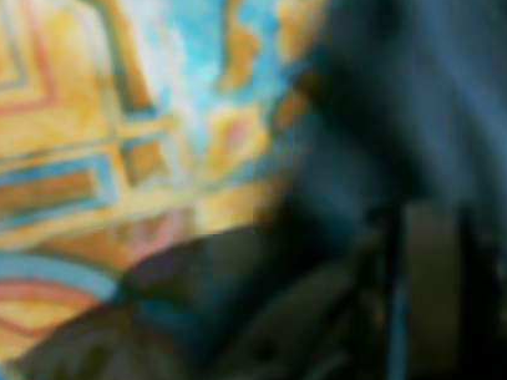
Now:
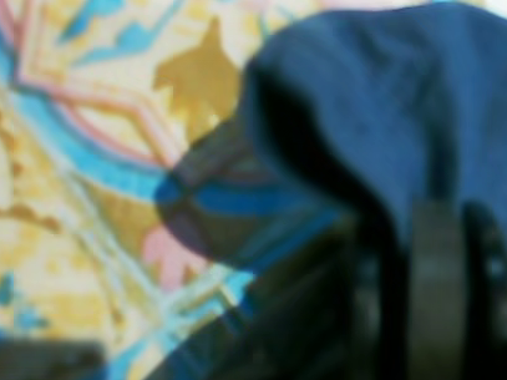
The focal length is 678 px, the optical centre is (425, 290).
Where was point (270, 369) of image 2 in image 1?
on the gripper
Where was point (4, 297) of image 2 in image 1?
out of view
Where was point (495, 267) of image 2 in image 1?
on the gripper
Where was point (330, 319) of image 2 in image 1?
on the gripper
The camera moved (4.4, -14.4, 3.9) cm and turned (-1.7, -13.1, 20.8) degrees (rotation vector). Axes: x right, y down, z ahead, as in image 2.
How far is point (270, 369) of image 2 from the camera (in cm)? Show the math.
Same point in image 1: it moves with the camera, so can't triangulate
Depth: about 8.3 cm
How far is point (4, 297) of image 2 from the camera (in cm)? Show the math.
Same point in image 1: out of view, so can't triangulate
Depth: about 10.5 cm
